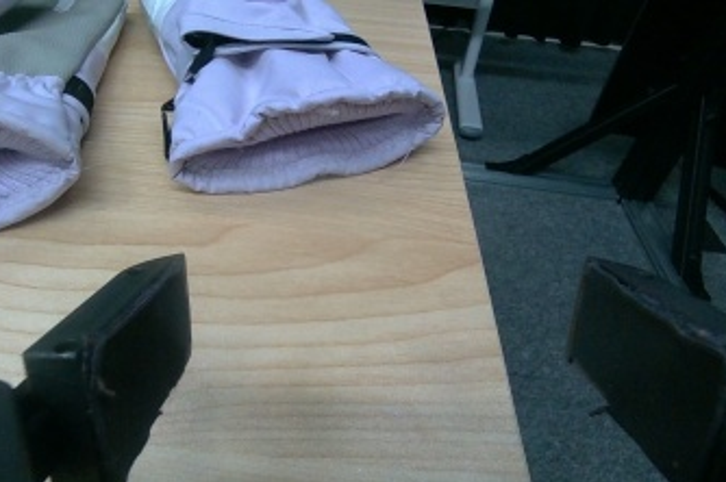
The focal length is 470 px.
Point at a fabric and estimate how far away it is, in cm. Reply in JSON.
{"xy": [298, 111], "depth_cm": 17.6}
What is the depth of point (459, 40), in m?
1.845
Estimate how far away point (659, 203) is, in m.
1.223
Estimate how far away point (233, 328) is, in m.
0.146
